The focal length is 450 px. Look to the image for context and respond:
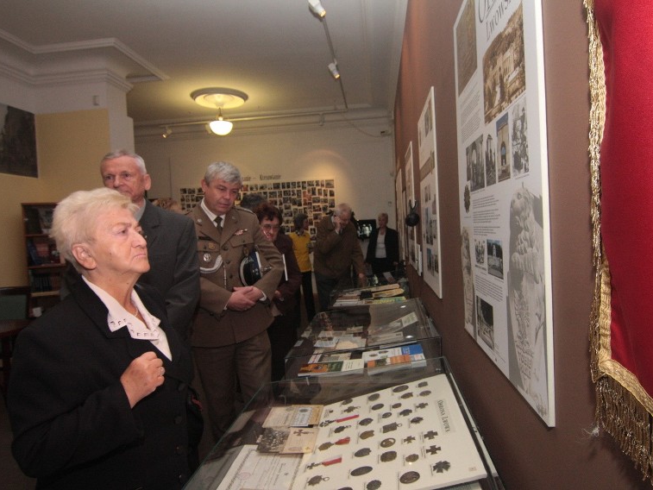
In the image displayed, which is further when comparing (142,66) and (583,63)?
(142,66)

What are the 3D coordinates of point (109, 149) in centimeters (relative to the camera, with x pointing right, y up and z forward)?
(-306, 134, 643)

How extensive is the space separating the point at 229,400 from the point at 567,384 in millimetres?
2383

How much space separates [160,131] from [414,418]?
33.4ft

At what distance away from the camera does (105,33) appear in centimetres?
568

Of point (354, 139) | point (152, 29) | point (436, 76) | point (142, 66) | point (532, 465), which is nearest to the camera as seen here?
point (532, 465)

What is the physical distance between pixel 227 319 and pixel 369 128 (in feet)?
25.6

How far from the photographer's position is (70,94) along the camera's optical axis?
647 centimetres

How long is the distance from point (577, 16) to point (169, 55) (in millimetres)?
6626

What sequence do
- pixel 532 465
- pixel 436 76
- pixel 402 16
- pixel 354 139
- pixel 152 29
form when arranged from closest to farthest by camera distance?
pixel 532 465 < pixel 436 76 < pixel 402 16 < pixel 152 29 < pixel 354 139

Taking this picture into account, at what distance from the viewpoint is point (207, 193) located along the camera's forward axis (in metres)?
2.86

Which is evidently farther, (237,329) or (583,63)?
(237,329)

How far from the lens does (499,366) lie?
1298 mm

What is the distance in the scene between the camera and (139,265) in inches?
60.3

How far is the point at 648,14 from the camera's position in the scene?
459mm

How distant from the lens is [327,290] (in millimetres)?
6223

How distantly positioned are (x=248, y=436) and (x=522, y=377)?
93 cm

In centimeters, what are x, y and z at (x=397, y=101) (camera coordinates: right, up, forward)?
(103, 208, 653)

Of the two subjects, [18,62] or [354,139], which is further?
[354,139]

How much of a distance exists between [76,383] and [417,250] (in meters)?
2.72

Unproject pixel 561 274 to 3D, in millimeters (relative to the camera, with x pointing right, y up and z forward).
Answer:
(457, -58, 871)

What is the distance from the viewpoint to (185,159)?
10.4 m

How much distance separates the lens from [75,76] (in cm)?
642
